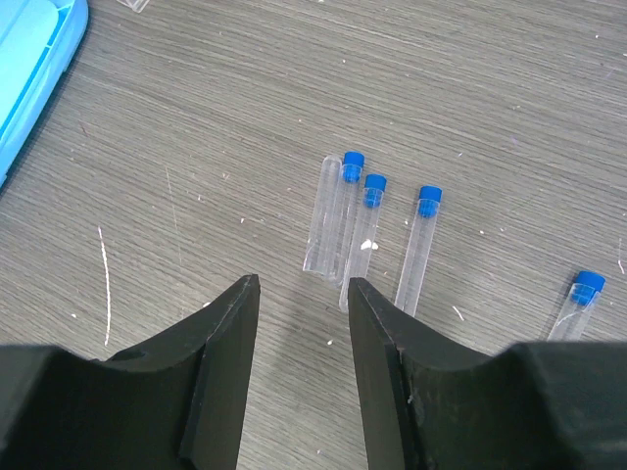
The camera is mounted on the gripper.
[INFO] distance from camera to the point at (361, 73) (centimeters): 26.2
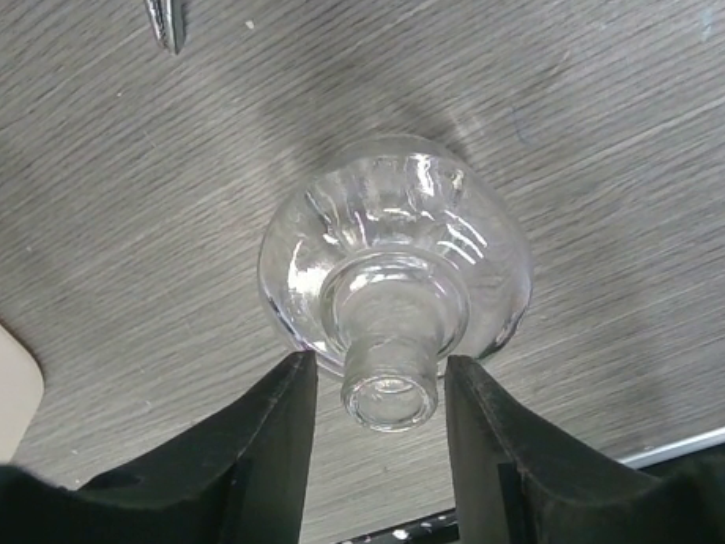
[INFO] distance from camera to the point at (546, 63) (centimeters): 18.3
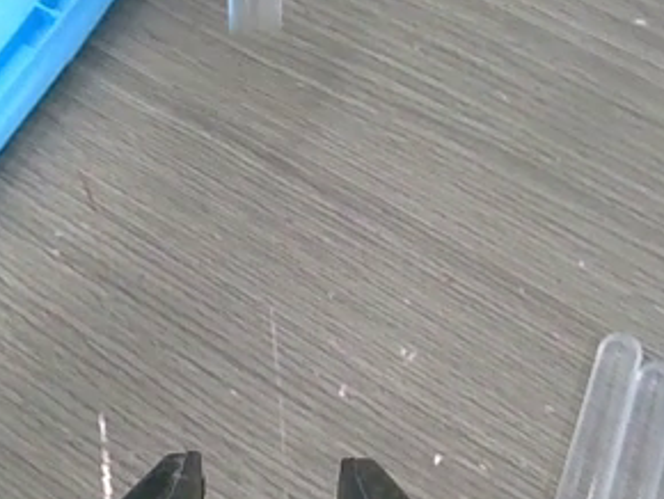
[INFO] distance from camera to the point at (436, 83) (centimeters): 31.8
